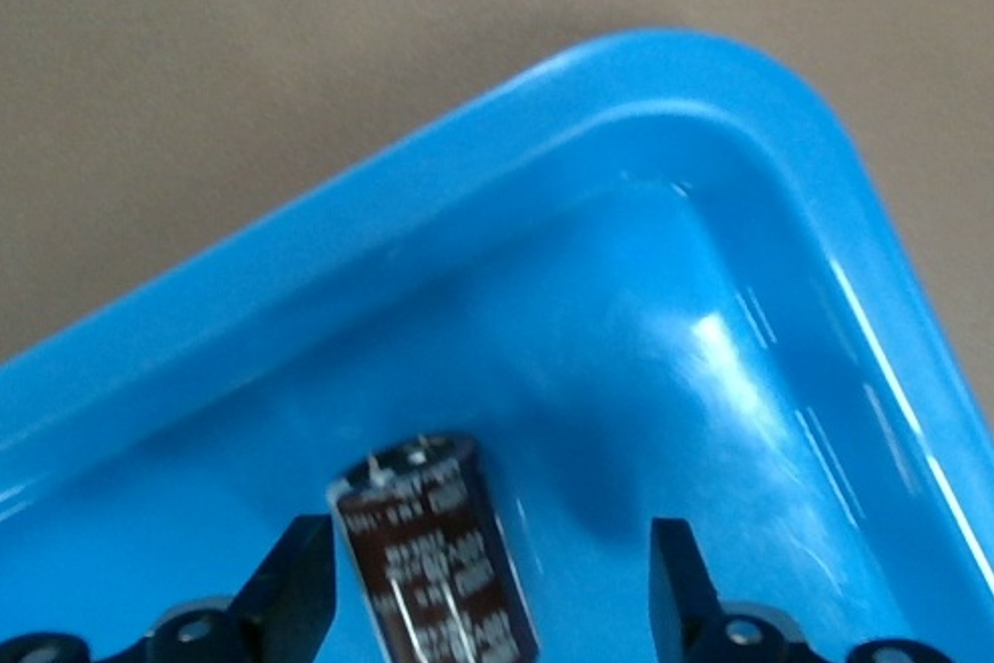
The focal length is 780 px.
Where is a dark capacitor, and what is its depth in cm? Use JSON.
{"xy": [436, 577], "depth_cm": 13.7}
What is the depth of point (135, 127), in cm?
15.7
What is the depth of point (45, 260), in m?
0.161
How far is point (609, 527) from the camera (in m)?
0.163
